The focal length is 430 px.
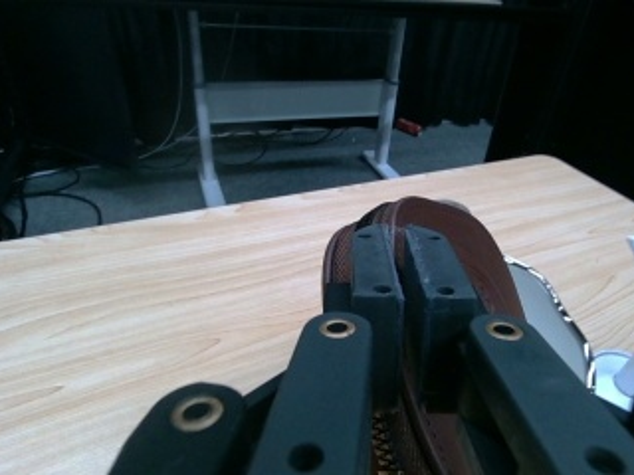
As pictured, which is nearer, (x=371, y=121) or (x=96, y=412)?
(x=96, y=412)

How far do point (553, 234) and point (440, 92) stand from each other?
204.1 centimetres

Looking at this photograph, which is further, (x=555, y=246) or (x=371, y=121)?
(x=371, y=121)

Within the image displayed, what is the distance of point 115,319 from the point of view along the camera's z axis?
330mm

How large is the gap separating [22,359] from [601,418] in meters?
0.343

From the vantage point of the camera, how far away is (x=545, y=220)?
468 mm

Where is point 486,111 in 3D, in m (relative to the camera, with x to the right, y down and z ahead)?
(1.012, -0.751, 2.484)

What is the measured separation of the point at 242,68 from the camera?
1681 millimetres

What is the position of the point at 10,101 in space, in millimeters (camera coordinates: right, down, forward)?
(-1117, -499, 1669)

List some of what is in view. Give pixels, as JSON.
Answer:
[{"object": "coil", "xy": [448, 224]}]

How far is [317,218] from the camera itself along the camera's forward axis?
0.450m

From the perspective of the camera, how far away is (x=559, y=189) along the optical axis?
1.742ft

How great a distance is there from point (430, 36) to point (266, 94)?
943 millimetres

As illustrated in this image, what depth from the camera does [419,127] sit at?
7.686 ft

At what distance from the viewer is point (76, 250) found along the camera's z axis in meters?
0.392

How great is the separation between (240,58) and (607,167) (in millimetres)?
1307

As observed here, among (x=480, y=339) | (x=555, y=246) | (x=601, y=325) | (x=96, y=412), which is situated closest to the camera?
(x=480, y=339)

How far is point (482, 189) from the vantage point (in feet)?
1.707
